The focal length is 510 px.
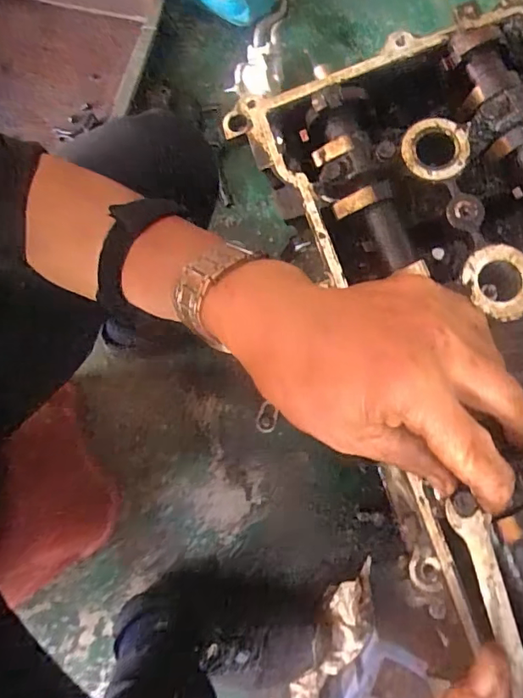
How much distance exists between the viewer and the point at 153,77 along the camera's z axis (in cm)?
88.6

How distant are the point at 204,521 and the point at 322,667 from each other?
0.728ft

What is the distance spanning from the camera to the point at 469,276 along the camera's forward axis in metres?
0.266

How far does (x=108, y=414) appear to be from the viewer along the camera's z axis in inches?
31.29

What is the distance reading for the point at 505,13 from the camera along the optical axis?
0.267m

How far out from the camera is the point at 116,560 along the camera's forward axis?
2.553 feet

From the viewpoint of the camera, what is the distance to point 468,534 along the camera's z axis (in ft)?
0.780

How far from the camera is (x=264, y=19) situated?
0.790 meters

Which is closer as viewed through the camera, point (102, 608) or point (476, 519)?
point (476, 519)

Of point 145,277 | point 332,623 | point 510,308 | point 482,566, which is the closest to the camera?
point 482,566

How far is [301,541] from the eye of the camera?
0.756m

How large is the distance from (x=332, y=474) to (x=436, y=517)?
0.498 metres

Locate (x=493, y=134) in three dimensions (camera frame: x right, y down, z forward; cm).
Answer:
(13.5, -12.4, 25.8)

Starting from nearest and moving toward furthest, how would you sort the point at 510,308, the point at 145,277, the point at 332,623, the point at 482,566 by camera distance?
1. the point at 482,566
2. the point at 510,308
3. the point at 145,277
4. the point at 332,623

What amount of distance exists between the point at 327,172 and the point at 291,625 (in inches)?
23.73

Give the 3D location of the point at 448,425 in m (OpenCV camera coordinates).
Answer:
(0.075, 0.028, 0.202)

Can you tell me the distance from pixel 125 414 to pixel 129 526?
0.140 metres

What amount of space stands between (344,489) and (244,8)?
0.759 m

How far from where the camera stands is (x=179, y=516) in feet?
2.500

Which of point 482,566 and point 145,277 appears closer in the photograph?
point 482,566

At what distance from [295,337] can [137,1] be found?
83.7cm

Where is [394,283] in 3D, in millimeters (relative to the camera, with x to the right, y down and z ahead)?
(64, -32, 234)

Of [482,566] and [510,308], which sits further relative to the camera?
[510,308]
